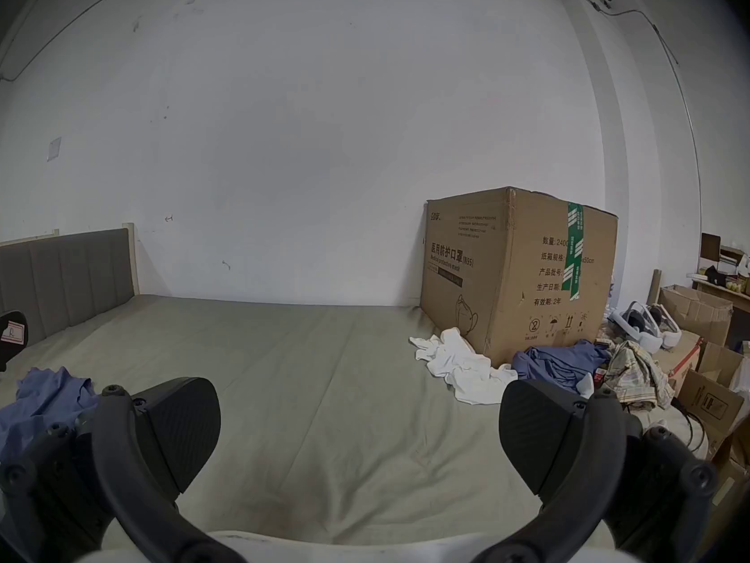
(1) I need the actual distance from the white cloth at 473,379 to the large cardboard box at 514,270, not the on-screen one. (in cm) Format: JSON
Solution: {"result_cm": 28.1}
